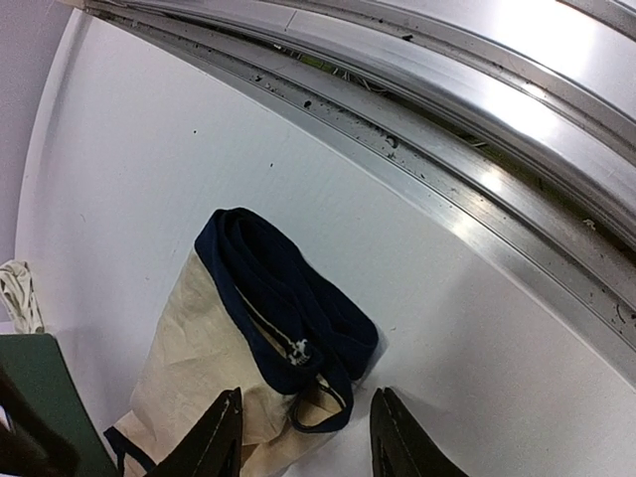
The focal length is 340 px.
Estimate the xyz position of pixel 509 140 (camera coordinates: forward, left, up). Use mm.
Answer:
(71, -49, 23)

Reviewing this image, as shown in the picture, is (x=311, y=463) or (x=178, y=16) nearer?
(x=311, y=463)

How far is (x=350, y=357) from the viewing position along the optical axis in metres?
0.095

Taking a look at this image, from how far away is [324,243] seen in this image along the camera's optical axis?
0.108m

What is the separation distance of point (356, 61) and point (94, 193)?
0.217m

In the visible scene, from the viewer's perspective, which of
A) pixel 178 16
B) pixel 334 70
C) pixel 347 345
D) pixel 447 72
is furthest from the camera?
pixel 178 16

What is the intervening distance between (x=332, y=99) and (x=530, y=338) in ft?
0.351

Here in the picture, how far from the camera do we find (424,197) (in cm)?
10.4

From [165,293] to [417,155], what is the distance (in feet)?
0.439

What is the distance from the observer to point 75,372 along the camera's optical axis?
0.271 m

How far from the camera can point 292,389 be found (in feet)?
0.306

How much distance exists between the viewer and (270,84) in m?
0.144

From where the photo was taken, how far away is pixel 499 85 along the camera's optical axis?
0.067 meters

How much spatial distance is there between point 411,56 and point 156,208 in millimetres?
141

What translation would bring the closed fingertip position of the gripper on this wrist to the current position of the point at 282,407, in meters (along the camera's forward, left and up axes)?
(0.005, 0.008, -0.003)

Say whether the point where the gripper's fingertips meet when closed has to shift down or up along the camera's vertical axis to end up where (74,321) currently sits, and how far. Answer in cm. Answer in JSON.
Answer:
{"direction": "down", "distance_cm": 3.0}

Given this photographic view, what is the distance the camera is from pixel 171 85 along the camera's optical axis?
6.38 inches

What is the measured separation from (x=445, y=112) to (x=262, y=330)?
84mm

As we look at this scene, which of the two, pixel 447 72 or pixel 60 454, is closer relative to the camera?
pixel 447 72

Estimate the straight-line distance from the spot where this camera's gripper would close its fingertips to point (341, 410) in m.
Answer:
0.010

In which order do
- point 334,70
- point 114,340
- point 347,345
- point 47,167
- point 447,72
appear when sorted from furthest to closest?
point 47,167 > point 114,340 > point 334,70 > point 347,345 > point 447,72

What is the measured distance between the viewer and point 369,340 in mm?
96

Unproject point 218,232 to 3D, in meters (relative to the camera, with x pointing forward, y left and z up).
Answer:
(0.106, 0.029, 0.000)

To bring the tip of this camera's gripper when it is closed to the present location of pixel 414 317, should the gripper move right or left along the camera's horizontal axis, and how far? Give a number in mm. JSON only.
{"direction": "right", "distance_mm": 30}

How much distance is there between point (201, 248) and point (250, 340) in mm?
35

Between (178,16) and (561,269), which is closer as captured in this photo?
(561,269)

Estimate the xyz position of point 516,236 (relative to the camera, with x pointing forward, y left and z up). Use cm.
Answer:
(9.3, -6.5, -0.1)
